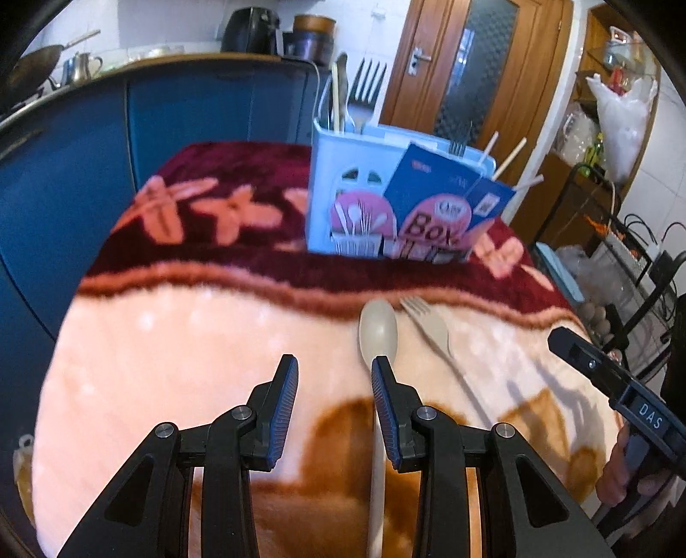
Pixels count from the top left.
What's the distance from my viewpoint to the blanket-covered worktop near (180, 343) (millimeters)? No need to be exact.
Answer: 146
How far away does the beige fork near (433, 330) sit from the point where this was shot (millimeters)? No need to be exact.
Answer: 186
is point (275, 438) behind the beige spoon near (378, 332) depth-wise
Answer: No.
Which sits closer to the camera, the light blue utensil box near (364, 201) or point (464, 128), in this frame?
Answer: light blue utensil box near (364, 201)
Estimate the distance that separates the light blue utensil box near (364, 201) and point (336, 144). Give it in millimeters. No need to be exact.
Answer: 49
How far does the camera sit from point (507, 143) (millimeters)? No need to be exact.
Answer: 1039
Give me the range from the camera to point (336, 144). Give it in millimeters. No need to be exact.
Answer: 166
